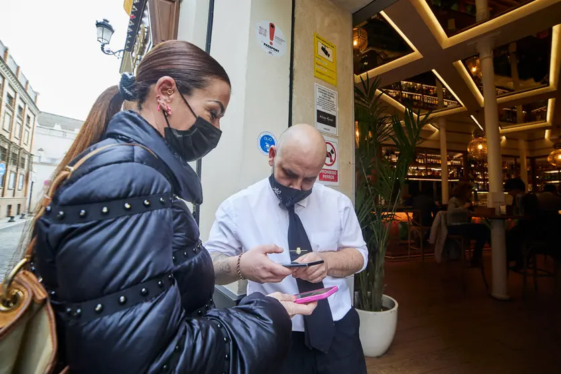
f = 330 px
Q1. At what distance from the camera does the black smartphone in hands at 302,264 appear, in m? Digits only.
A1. 0.930

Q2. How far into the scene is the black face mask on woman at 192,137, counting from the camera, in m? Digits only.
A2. 0.796

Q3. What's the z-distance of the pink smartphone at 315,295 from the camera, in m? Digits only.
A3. 0.899

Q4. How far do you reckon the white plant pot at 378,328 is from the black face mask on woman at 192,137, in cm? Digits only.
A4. 169.6

